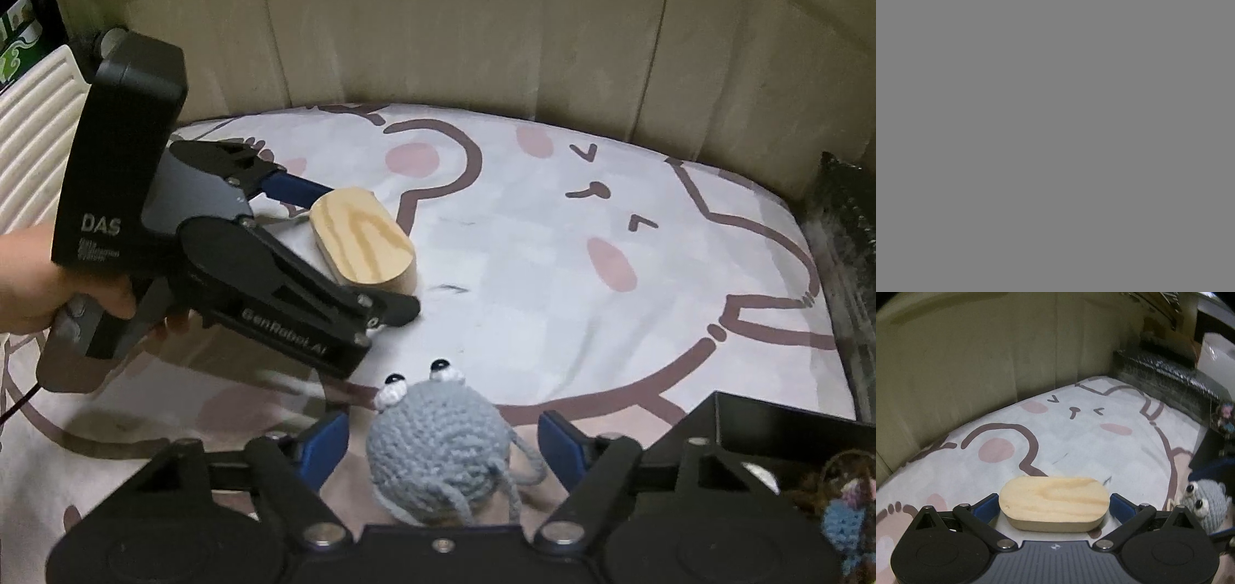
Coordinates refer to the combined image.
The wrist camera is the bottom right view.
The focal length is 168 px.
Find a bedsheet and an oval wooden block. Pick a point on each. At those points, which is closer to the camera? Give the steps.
Bedsheet: at (1077, 435), depth ≈ 22.2 cm
Oval wooden block: at (1054, 502), depth ≈ 12.8 cm
Compare the depths: 12.8 < 22.2
Answer: oval wooden block
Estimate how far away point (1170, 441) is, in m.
0.215
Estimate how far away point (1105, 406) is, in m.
0.283
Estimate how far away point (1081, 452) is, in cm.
20.0
